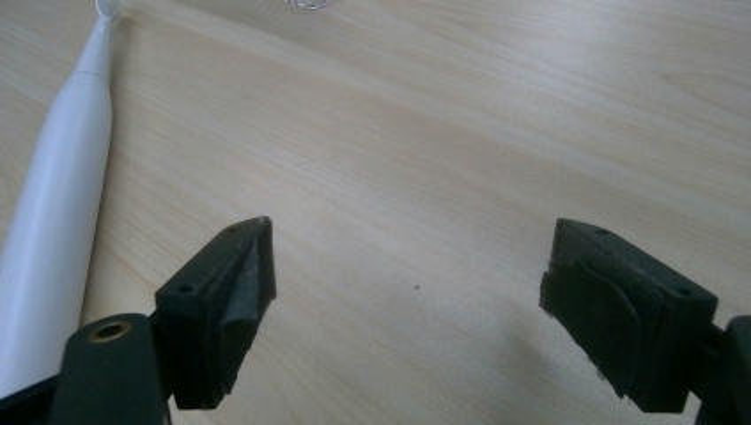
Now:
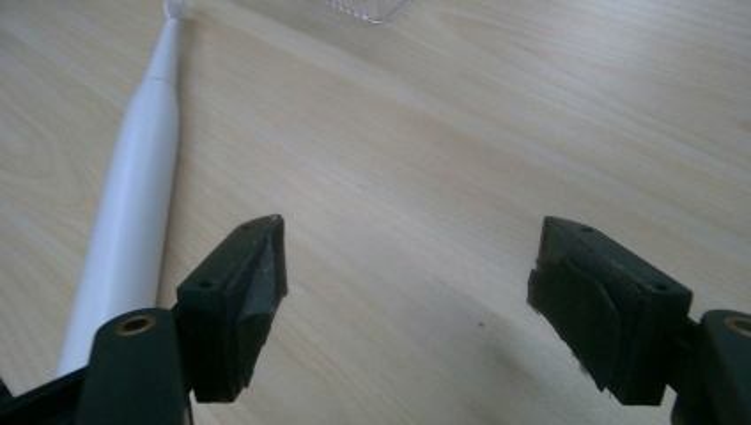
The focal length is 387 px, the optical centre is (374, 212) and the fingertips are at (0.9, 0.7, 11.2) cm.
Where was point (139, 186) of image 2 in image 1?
[62, 178]
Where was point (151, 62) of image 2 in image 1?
[80, 58]
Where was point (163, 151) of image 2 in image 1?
[90, 143]
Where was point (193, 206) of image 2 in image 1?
[127, 197]
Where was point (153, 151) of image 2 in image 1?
[78, 142]
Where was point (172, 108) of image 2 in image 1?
[104, 102]
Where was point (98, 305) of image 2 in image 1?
[11, 312]
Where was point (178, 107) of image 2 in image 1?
[110, 101]
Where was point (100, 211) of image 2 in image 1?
[19, 206]
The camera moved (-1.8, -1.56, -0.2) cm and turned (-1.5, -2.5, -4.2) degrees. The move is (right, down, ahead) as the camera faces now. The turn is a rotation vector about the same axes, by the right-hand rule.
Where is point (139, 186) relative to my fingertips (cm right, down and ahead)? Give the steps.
Match in image 1: (62, 178)
Lens distortion: small
With the camera's turn undone = (62, 178) rotated by (1.5, 2.5, 4.2) degrees = (91, 148)
Parallax in x = 91 - 139 = -48 px
Pixels from centre = 91 - 374 = -283 px
Depth = (focal length * move right - pixels from centre * move ahead) / parallax = (387 * (-1.8) - (-283) * (-0.2)) / (-48) = (-696.6 - 56.6) / (-48) = -753.2 / (-48) = 15.7 cm
Right of the camera ~ -9.7 cm
Down from the camera ~ -1.0 cm
From the fingertips = (right, down, depth) - fingertips = (-9.7, -1.0, 15.7) - (0.9, 0.7, 11.2) = (-10.6, -1.7, 4.5) cm
Would the fingertips close on that exact spot? no
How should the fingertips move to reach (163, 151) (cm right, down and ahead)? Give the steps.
Match in image 1: (90, 143)
Lens distortion: small
With the camera's turn undone = (90, 143) rotated by (1.5, 2.5, 4.2) degrees = (120, 115)
Parallax in x = 120 - 163 = -43 px
Pixels from centre = 120 - 374 = -254 px
Depth = (focal length * move right - pixels from centre * move ahead) / parallax = (387 * (-1.8) - (-254) * (-0.2)) / (-43) = (-696.6 - 50.8) / (-43) = -747.4 / (-43) = 17.4 cm
Right of the camera = (x - centre x) * depth / focal length = (163 - 374) * 17.4 / 387 = -9.5 cm
Down from the camera = (y - centre y) * depth / focal length = (151 - 212) * 17.4 / 387 = -2.7 cm
From the fingertips = (right, down, depth) - fingertips = (-9.5, -2.7, 17.4) - (0.9, 0.7, 11.2) = (-10.4, -3.4, 6.2) cm
Would the fingertips close on that exact spot? no
